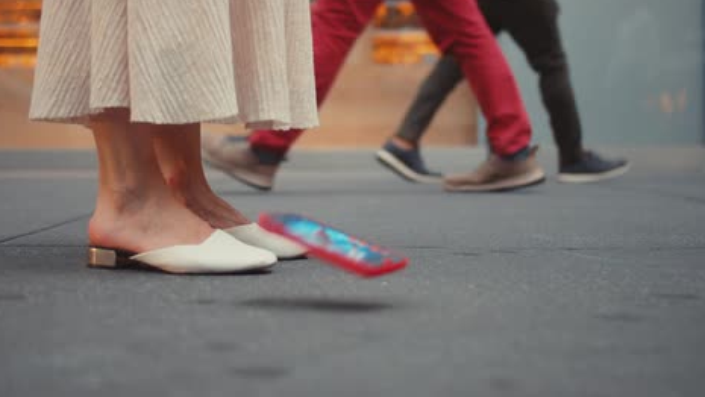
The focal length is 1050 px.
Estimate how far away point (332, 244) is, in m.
1.266
